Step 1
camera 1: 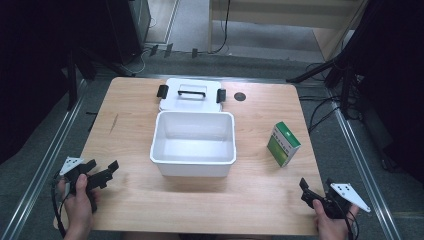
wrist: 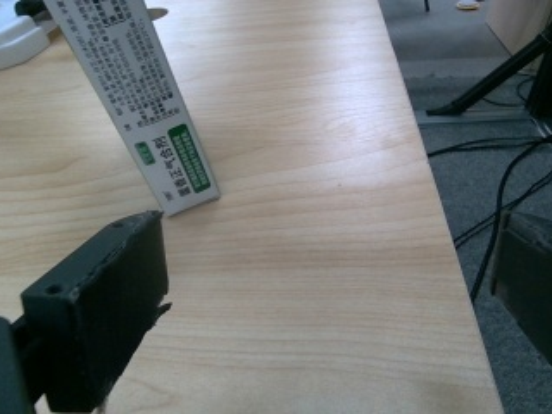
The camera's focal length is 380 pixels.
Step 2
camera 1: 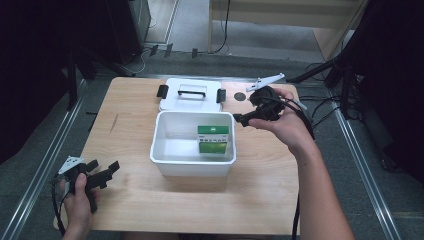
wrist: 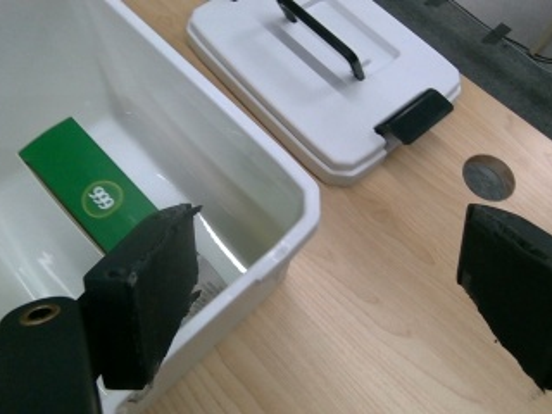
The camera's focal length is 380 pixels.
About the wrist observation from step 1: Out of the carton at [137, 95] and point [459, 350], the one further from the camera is the carton at [137, 95].
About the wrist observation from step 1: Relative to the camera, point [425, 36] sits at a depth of 1757 millimetres.
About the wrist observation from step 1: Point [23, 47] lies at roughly 354 millimetres from the camera.
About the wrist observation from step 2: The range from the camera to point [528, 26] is 1301 millimetres.
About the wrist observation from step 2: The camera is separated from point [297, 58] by 345 millimetres.
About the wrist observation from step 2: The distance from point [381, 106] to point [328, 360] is 215 millimetres.
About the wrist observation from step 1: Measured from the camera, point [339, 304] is 137 millimetres away.
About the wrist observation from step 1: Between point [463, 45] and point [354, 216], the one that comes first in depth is point [354, 216].
